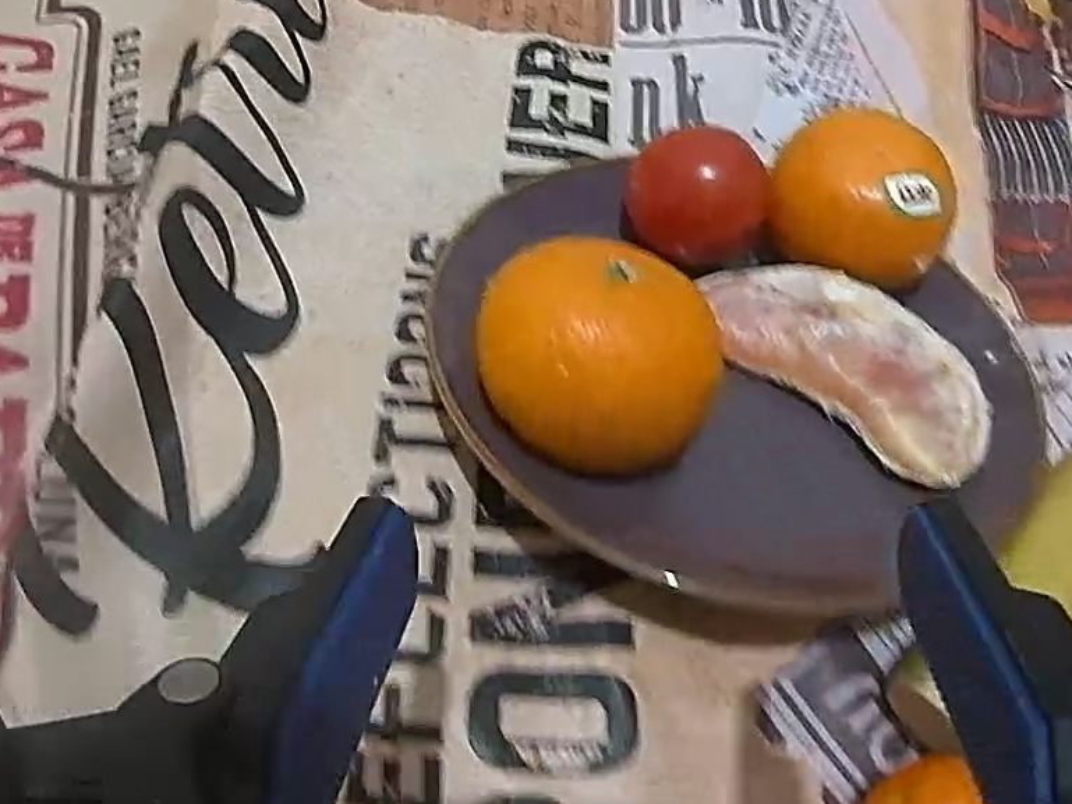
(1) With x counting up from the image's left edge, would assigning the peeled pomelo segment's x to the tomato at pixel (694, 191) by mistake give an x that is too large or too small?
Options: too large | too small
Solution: too large
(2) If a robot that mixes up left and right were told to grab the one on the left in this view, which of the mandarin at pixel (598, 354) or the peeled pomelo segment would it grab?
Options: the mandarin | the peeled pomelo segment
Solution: the peeled pomelo segment
